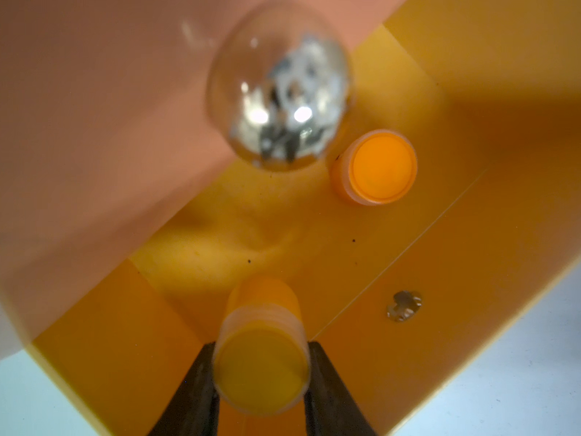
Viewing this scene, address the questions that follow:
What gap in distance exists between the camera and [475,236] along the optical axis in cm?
13.1

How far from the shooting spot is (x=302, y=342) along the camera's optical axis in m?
0.07

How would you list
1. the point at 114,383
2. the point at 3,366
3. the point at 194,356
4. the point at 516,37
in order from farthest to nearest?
the point at 3,366 > the point at 194,356 > the point at 516,37 > the point at 114,383

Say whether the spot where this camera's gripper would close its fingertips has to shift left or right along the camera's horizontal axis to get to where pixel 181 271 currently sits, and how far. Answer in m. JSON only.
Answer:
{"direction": "left", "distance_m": 0.058}

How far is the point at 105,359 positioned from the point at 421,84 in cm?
20.7

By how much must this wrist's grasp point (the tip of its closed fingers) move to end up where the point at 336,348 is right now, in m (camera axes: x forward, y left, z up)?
(0.044, -0.035, -0.018)

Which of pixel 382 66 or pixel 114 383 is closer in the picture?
pixel 114 383

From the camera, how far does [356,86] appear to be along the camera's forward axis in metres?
0.15

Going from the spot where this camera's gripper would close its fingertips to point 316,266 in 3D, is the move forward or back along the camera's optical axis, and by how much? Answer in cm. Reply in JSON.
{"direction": "forward", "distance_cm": 5.8}

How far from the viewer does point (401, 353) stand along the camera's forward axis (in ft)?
0.37

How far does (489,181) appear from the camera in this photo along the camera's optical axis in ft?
0.50

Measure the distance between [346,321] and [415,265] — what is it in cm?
4.9

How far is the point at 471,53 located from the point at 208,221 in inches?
6.28

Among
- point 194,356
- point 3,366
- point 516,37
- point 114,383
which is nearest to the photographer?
point 114,383

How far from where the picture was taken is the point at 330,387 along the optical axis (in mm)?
72

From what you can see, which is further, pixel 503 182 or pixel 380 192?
pixel 503 182

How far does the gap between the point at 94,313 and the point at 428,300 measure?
0.15 m

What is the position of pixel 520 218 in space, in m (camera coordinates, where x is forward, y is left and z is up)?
(0.123, -0.102, 0.000)

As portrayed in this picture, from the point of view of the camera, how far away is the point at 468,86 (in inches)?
5.62

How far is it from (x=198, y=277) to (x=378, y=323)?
10.5 centimetres

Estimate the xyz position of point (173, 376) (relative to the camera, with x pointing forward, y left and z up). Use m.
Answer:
(0.113, 0.057, -0.072)

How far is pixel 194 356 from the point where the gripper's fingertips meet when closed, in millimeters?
64

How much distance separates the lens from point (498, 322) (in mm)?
97

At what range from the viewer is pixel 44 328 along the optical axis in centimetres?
8.0

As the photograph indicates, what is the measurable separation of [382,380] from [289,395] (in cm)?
5.8

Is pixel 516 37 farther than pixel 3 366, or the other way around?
pixel 3 366

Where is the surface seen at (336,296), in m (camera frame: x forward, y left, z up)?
(0.155, -0.027, -0.045)
